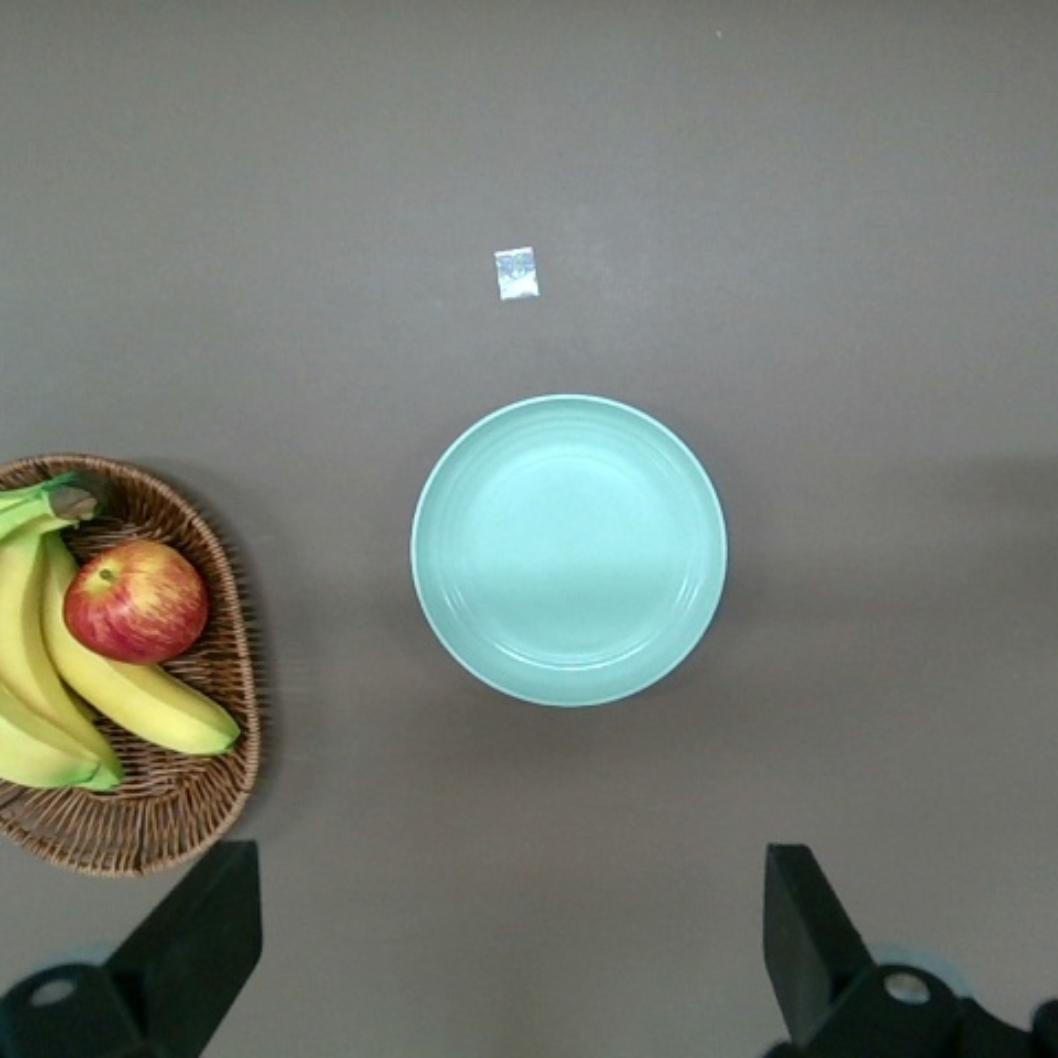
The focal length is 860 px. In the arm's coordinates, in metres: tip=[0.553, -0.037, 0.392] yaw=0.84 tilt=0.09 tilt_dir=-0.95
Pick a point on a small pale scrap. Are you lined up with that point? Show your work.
Small pale scrap: at (519, 274)
Where the gripper would land: (565, 528)
Gap right in the image ≈ -0.026 m
Gap up in the image ≈ 0.159 m
Image right, in the arm's axes = (cos(yaw), sin(yaw)) = (cos(0.84), sin(0.84)) = (0.667, 0.745)
Image up, in the arm's axes = (-sin(yaw), cos(yaw)) = (-0.745, 0.667)
Move = gap right × image right + gap up × image up = -0.026 × (0.667, 0.745) + 0.159 × (-0.745, 0.667) = (-0.136, 0.087) m
Goal = tip + move = (0.553, -0.037) + (-0.136, 0.087) = (0.417, 0.050) m
Length of the move = √((-0.136)² + 0.087²) = 0.161 m
Lined up (within 0.02 m)? 0.161 ≥ 0.02, so no
